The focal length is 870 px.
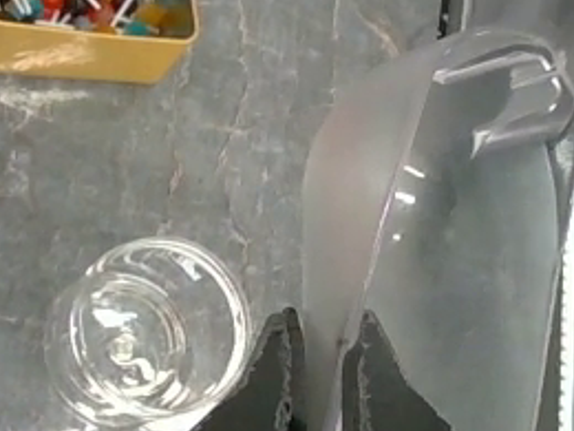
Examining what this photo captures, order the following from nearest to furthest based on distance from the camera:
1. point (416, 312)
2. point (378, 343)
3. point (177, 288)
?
point (378, 343), point (416, 312), point (177, 288)

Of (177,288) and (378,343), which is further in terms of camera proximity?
(177,288)

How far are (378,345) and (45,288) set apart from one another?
0.340m

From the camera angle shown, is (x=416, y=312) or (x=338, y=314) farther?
(x=416, y=312)

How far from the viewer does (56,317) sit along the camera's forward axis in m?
0.434

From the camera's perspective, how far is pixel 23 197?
0.445 metres

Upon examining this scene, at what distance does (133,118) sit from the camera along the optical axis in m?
0.492

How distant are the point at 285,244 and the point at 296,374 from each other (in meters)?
0.405

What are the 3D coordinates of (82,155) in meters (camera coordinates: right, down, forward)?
(-0.108, -0.032, 0.469)

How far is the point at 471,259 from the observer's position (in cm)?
16.2

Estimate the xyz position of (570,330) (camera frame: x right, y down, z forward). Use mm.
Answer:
(207, 84, 618)

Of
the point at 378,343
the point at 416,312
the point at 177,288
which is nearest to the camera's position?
the point at 378,343

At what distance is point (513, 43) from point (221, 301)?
338 mm

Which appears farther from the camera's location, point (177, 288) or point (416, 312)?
point (177, 288)

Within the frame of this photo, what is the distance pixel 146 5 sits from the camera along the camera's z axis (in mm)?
504

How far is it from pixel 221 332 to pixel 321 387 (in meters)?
0.373

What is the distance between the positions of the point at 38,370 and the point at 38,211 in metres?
0.081

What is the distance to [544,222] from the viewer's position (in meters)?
0.170

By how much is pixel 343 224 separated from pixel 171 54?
352 mm

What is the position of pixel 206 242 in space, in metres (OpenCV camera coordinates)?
(-0.045, 0.015, 0.491)

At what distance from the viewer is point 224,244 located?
1.627 feet

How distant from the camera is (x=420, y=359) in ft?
0.502

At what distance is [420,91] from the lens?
14.9 centimetres
